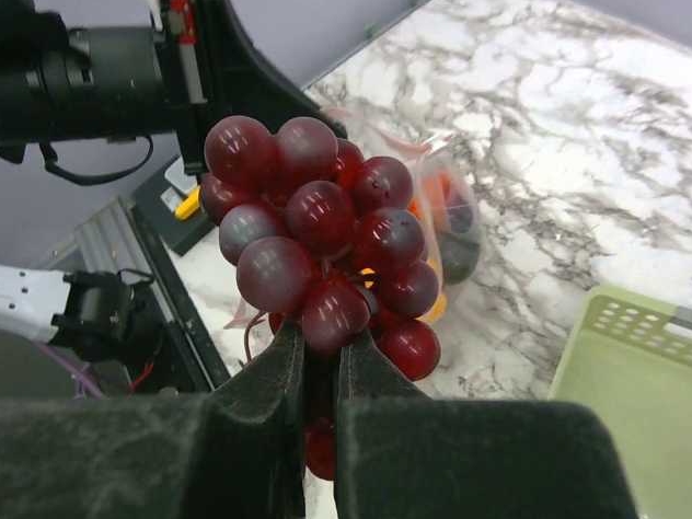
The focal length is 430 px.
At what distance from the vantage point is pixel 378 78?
683mm

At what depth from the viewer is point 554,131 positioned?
54.5 centimetres

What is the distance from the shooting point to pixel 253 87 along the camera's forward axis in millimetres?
238

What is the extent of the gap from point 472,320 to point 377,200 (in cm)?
36.7

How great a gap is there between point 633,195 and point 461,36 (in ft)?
1.22

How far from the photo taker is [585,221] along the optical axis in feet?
1.57

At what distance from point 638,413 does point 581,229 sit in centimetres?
19.8

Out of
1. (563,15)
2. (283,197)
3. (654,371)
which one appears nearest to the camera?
(283,197)

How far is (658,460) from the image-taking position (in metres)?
0.36

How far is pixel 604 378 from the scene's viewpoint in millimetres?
402

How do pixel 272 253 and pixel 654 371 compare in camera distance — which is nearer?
pixel 272 253

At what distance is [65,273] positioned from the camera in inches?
17.66

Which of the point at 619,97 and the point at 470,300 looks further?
the point at 619,97

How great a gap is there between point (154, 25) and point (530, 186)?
0.45 metres

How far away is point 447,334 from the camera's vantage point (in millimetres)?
466

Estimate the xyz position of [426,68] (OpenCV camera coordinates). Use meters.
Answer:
(0.125, -0.296, 0.663)

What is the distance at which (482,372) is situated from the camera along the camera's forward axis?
43.8cm

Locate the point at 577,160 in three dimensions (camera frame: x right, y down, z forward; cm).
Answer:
(28.2, -12.1, 51.7)

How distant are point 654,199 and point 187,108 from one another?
491mm

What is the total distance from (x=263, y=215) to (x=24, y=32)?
0.17m

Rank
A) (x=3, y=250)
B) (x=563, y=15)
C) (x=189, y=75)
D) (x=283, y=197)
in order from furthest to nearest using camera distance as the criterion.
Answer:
(x=3, y=250)
(x=563, y=15)
(x=189, y=75)
(x=283, y=197)

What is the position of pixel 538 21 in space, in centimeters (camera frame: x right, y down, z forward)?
(29.1, -36.0, 64.2)

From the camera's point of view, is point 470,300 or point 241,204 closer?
point 241,204
